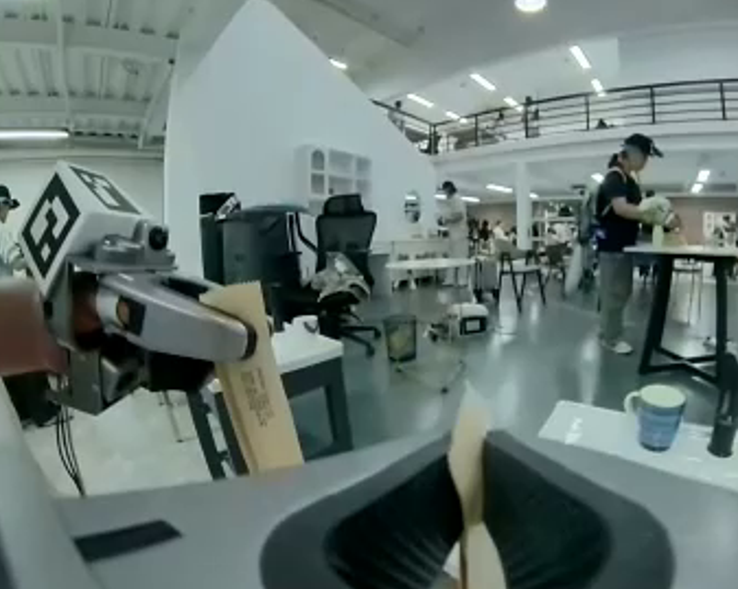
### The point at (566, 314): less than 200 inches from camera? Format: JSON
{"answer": true}

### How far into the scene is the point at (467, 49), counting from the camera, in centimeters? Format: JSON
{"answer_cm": 626.1}

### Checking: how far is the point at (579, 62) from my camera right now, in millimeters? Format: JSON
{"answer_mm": 5183}

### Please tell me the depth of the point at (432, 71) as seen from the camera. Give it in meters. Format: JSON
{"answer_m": 7.177}

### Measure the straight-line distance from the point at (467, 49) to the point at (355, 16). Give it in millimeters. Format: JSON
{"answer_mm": 2621}

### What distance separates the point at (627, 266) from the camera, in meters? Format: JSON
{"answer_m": 1.689}

